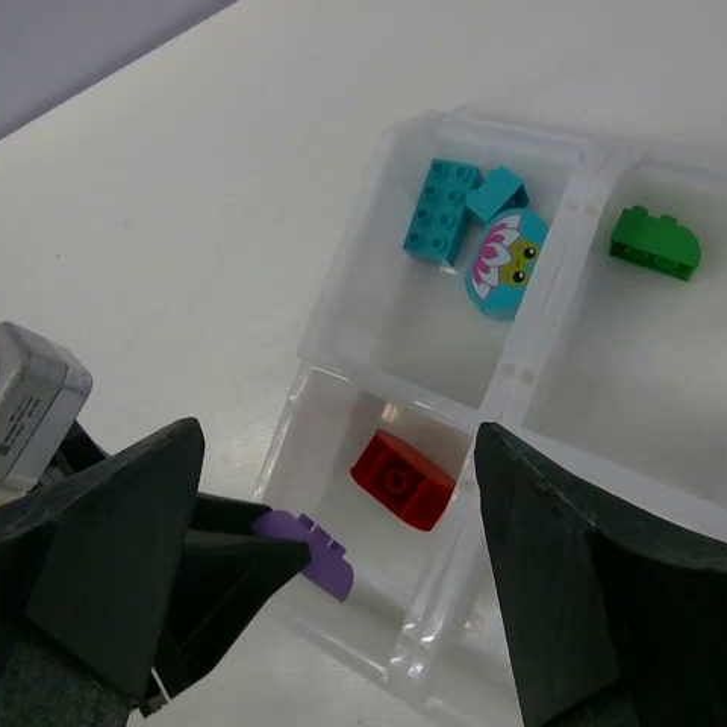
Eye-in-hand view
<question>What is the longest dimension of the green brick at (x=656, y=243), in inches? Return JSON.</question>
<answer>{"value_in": 1.8}</answer>
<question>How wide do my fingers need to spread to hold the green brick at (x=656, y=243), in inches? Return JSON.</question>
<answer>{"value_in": 1.2}</answer>
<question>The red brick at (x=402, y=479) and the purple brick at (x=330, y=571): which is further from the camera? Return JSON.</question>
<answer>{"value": "red brick"}</answer>
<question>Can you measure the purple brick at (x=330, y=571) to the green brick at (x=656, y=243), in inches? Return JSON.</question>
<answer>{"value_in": 9.6}</answer>
